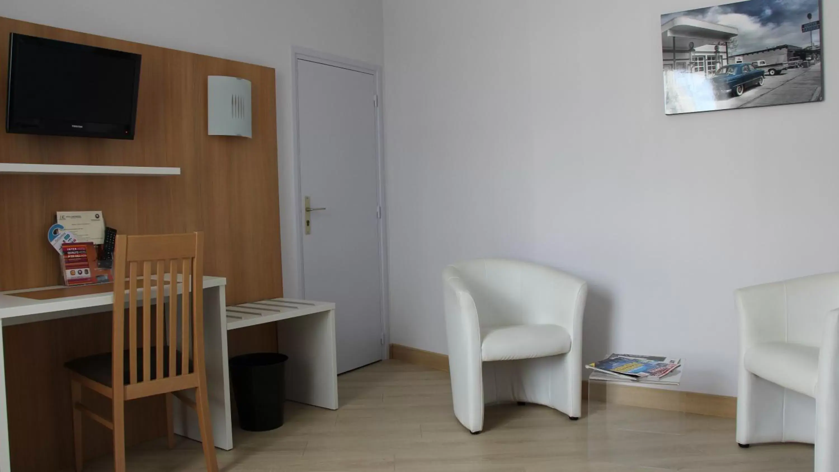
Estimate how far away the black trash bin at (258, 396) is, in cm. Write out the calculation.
Opposite edges: (258, 352), (258, 431)
Actual span across the view ≈ 39.6 cm
Apparent span = 431 - 352 = 79 px
Focal length ≈ 660 px
Depth = focal length × actual span / apparent span = 660 × 39.6 / 79 = 330.8 cm
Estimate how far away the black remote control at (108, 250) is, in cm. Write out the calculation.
Opposite edges: (111, 227), (105, 268)
Actual span across the view ≈ 18.8 cm
Apparent span = √((111 - 105)² + (268 - 227)²) = 41 px
Depth = focal length × actual span / apparent span = 660 × 18.8 / 41 = 302.6 cm
